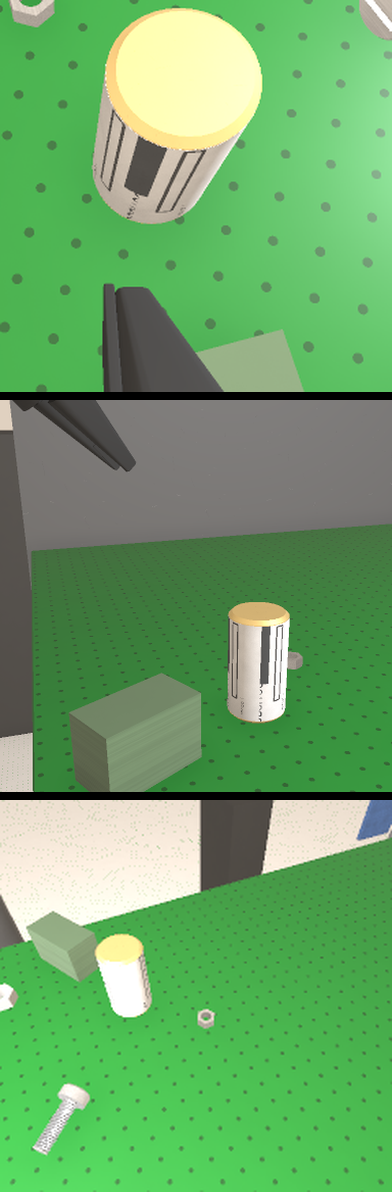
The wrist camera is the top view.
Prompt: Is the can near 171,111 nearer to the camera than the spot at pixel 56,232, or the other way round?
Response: It's the can near 171,111.

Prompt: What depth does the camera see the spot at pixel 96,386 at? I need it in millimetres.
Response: About 362 millimetres from the camera.

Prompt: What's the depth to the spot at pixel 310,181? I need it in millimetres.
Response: Its depth is about 421 millimetres.

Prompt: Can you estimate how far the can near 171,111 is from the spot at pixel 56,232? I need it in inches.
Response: Roughly 5.2 inches in a straight line.

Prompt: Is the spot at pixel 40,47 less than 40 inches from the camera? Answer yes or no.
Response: Yes

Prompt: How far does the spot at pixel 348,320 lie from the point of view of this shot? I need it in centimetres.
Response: Roughly 40.0 centimetres.

